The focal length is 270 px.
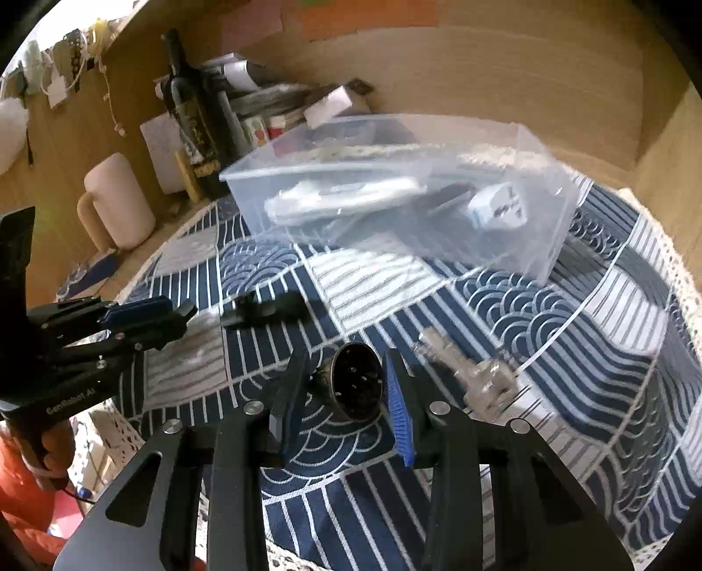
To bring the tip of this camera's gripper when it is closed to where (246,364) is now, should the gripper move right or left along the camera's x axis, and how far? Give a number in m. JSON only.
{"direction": "left", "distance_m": 0.060}

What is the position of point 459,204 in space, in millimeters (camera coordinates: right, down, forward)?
(68, -52, 145)

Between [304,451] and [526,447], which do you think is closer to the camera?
[526,447]

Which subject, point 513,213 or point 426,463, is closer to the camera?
point 426,463

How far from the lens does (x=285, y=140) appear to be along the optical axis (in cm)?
25.7

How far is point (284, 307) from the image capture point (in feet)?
0.550

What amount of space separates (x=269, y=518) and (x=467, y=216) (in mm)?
195

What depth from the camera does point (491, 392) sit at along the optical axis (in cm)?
11.4

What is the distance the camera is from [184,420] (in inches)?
5.10

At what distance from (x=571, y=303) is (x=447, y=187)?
0.385ft

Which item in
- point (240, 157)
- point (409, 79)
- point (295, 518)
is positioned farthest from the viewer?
point (240, 157)

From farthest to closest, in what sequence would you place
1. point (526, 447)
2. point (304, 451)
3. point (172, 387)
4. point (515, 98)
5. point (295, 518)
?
point (515, 98), point (172, 387), point (304, 451), point (295, 518), point (526, 447)

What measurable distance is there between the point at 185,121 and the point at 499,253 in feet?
1.254

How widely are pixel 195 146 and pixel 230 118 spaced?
0.211 feet

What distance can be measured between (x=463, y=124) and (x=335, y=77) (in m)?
0.230

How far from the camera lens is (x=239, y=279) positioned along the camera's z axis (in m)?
0.210

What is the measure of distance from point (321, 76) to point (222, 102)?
16.0 centimetres

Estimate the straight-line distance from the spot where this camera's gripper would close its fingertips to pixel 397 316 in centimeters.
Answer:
4.8

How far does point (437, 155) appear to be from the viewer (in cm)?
28.8

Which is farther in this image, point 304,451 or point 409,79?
point 409,79

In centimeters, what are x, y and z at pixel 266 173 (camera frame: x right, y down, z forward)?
(-5.5, -8.4, 17.4)

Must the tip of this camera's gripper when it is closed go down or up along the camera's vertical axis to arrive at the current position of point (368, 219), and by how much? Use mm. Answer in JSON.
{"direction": "up", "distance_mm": 86}

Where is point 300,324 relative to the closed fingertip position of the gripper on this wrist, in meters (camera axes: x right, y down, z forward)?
(-0.028, -0.016, 0.039)

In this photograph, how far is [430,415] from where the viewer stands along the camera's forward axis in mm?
72

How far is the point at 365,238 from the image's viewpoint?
7.70 inches

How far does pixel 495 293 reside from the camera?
0.156 metres

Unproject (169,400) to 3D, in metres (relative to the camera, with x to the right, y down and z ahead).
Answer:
(-0.114, 0.071, 0.139)
